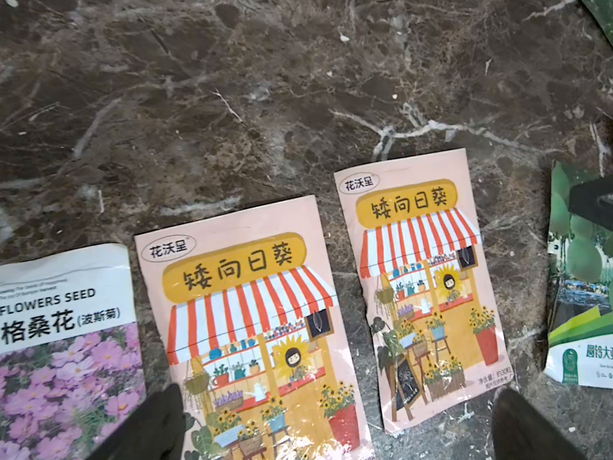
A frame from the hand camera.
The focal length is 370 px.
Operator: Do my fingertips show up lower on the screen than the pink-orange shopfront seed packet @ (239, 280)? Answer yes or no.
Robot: yes
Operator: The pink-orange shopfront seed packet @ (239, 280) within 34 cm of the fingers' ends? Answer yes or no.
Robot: yes
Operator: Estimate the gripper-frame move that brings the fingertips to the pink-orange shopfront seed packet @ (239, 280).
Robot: 5.7 cm to the left, then 5.8 cm down, then 12.3 cm forward
